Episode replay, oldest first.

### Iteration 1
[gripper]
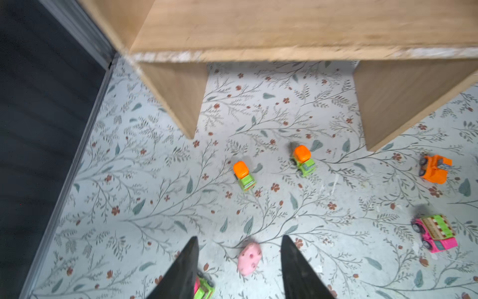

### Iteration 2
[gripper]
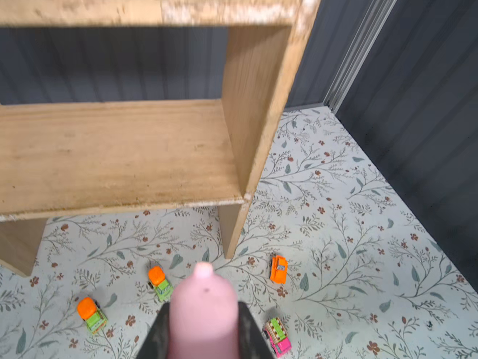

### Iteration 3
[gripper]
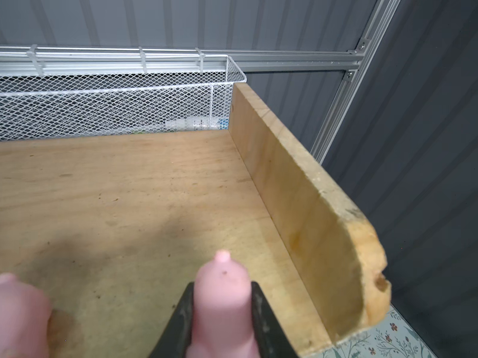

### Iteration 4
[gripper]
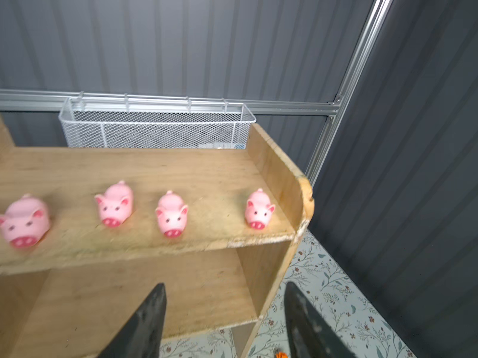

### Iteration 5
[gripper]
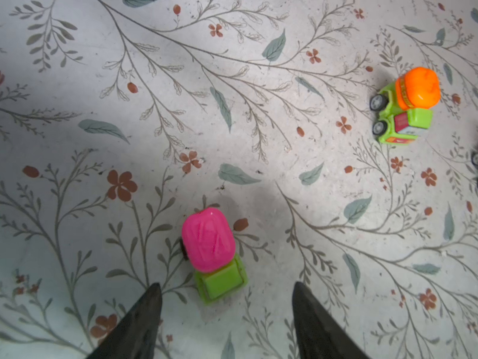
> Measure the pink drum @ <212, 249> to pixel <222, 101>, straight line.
10.1 cm.
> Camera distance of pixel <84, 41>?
13.2 cm.
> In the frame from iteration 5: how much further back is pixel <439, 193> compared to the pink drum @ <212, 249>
9.1 cm.
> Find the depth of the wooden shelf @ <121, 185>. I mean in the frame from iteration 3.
15.5 cm.
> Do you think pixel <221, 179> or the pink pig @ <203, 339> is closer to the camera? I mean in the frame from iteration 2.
The pink pig @ <203, 339>.
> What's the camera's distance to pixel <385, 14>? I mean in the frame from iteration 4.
58.5 cm.
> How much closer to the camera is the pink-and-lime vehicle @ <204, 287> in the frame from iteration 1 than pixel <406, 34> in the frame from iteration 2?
36.0 cm.
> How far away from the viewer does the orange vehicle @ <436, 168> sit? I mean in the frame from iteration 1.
29.0 cm.
